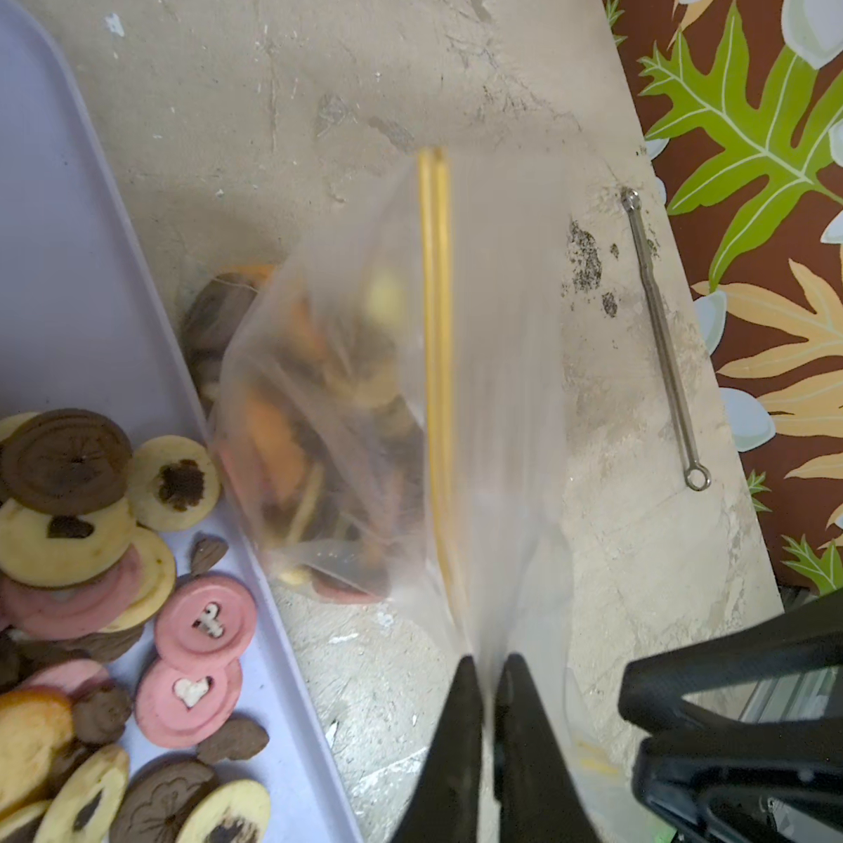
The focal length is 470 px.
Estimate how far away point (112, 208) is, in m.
0.167
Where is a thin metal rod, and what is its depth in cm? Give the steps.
Location: (697, 475)
Opposite edges: (623, 188), (701, 490)
Apparent span = sqrt((701 - 623)**2 + (490 - 188)**2) = 312 px
Actual span ~ 25.0 cm
Depth = focal length * actual span / apparent span = 470 * 25.0 / 312 = 37.7 cm
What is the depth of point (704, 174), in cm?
48.6
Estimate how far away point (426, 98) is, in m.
0.283
